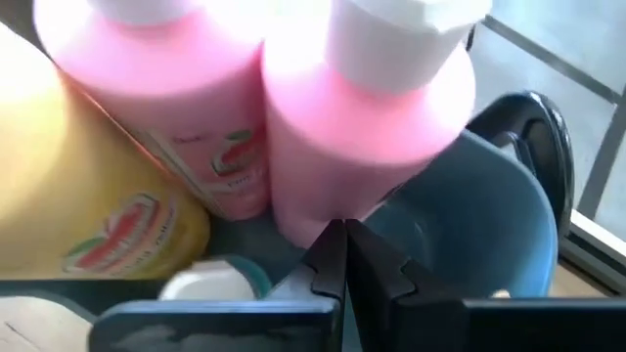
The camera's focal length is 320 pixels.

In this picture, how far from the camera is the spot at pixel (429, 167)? 16.6 centimetres
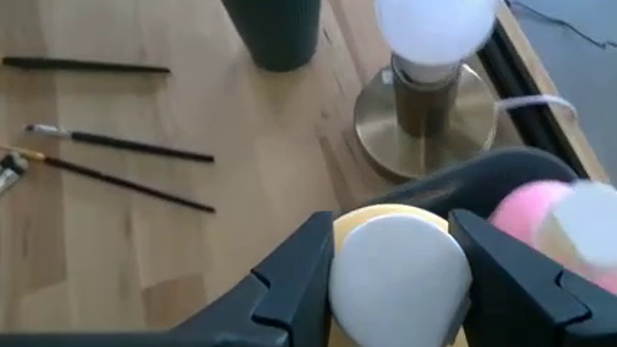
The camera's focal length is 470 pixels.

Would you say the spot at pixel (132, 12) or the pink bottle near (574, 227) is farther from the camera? the spot at pixel (132, 12)
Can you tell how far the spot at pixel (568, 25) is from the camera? 132.9 centimetres
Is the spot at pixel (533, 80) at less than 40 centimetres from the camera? yes
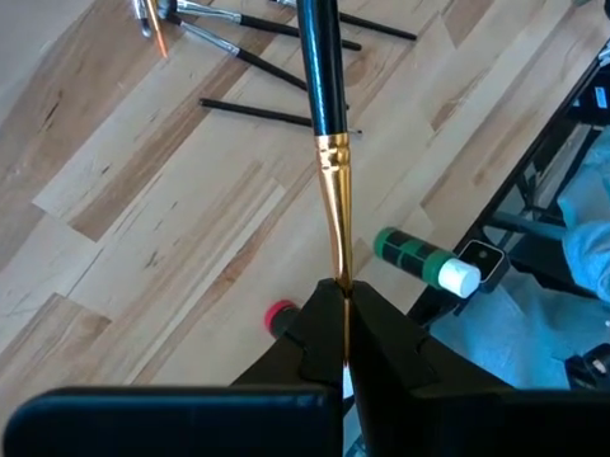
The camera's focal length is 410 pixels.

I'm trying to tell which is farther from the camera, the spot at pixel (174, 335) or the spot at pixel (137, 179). the spot at pixel (174, 335)
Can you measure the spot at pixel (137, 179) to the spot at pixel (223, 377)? 18.8 centimetres
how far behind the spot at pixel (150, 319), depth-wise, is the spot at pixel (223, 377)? 5.4 centimetres
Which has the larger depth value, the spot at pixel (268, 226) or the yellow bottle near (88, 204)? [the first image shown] the spot at pixel (268, 226)
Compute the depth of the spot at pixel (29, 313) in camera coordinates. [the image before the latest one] 30.8 centimetres
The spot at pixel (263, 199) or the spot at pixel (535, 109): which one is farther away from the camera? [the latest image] the spot at pixel (535, 109)
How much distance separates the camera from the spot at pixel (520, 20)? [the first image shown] 147.4 centimetres
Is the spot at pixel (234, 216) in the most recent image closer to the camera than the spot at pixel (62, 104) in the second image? yes
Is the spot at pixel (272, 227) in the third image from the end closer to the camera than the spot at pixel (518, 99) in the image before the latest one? yes
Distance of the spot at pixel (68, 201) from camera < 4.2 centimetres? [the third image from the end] no
